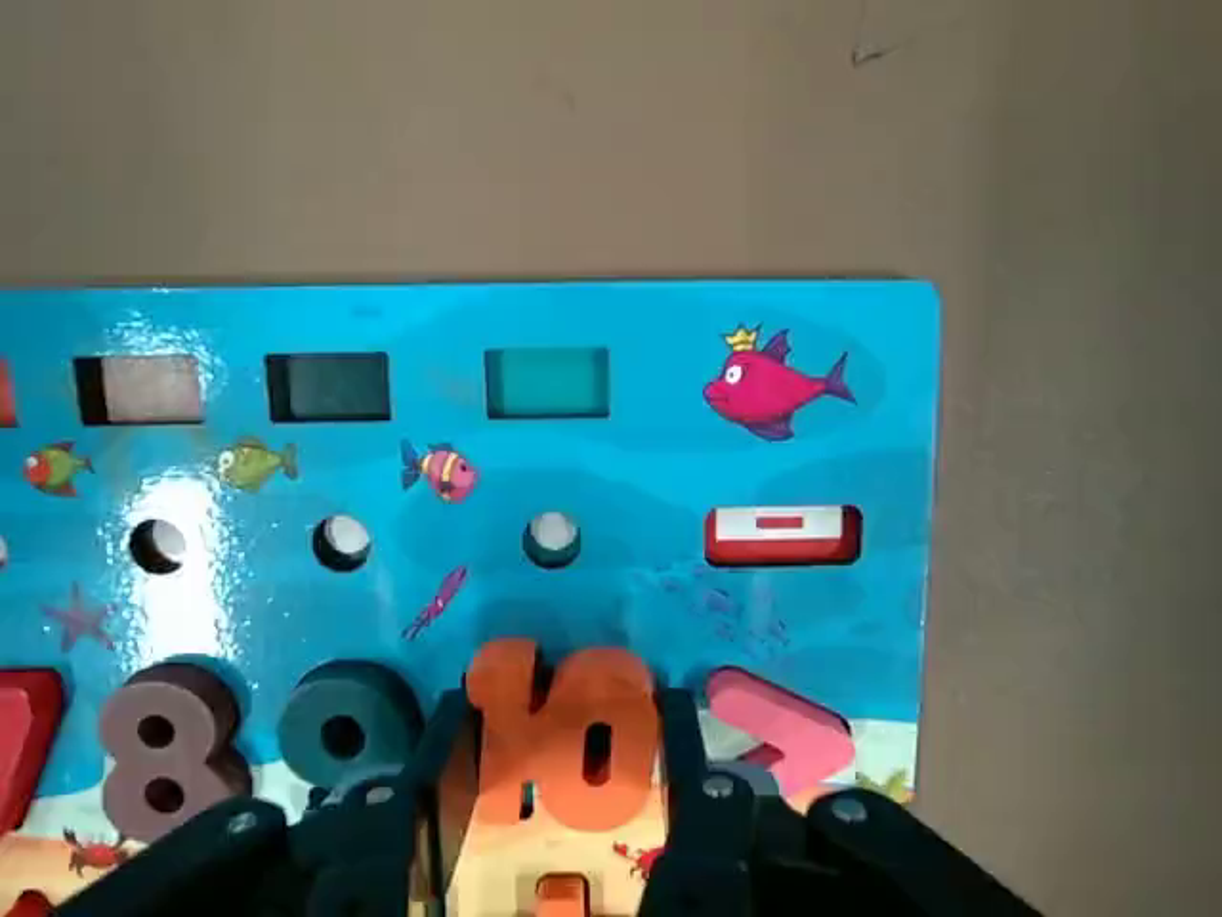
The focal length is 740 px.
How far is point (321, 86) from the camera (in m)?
0.146
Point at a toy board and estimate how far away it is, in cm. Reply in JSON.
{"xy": [264, 486], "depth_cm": 15.6}
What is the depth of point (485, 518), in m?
0.158
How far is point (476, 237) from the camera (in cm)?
15.1
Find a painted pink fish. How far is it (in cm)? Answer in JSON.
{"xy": [757, 392], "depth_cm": 15.5}
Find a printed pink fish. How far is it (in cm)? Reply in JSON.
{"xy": [451, 476], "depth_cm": 15.6}
